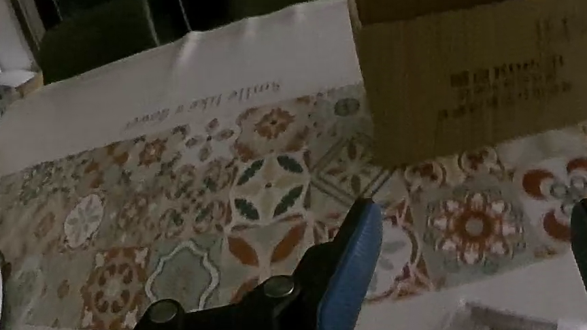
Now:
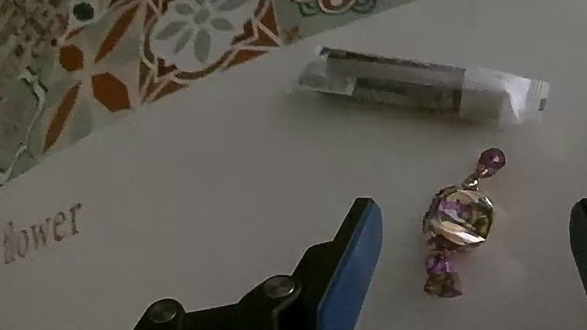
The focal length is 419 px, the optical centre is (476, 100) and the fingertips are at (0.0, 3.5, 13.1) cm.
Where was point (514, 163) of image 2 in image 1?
out of view
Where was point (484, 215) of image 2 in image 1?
out of view
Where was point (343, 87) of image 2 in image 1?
out of view
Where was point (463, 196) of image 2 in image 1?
out of view
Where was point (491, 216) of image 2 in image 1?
out of view
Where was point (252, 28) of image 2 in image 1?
[409, 272]
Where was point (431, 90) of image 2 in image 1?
out of view
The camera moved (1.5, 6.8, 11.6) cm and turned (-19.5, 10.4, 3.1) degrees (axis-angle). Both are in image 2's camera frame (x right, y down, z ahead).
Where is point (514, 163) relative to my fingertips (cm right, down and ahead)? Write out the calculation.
In image 1: out of view, so can't triangulate
Estimated depth ≈ 16.2 cm
Right of the camera = (x − centre x) × depth / focal length = (514 − 476) × 16.2 / 419 = 1.5 cm
Down from the camera = (y − centre y) × depth / focal length = (163 − 100) × 16.2 / 419 = 2.4 cm
Offset = (right, down, depth) − fingertips = (1.5, 2.4, 16.2) − (0.0, 3.5, 13.1) = (1.5, -1.1, 3.1) cm
If I closed now, would that point be between the fingertips? no
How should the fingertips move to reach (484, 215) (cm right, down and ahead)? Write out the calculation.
In image 1: out of view, so can't triangulate
Estimated depth ≈ 13.8 cm
Right of the camera = (x − centre x) × depth / focal length = (484 − 476) × 13.8 / 419 = 0.3 cm
Down from the camera = (y − centre y) × depth / focal length = (215 − 100) × 13.8 / 419 = 3.8 cm
Offset = (right, down, depth) − fingertips = (0.3, 3.8, 13.8) − (0.0, 3.5, 13.1) = (0.3, 0.3, 0.7) cm
If I closed now, would that point be between the fingertips? maybe
